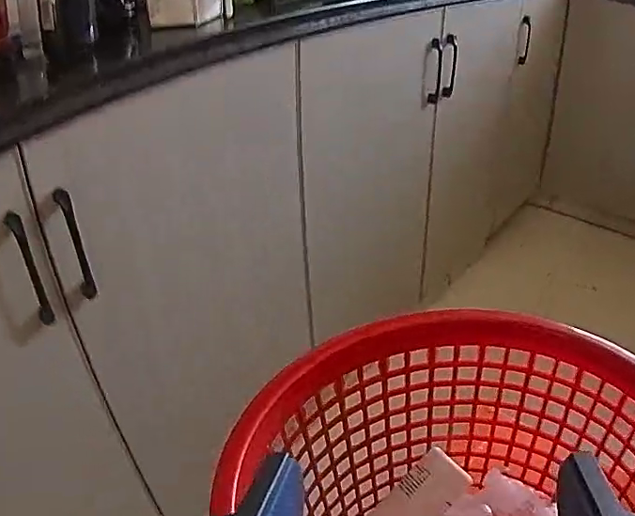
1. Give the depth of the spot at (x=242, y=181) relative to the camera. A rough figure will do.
74 cm
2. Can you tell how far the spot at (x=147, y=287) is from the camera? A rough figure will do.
66 cm
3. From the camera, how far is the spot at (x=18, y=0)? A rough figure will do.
54 cm
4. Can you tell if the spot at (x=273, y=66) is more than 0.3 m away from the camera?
yes
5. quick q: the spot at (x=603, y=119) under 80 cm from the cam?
no
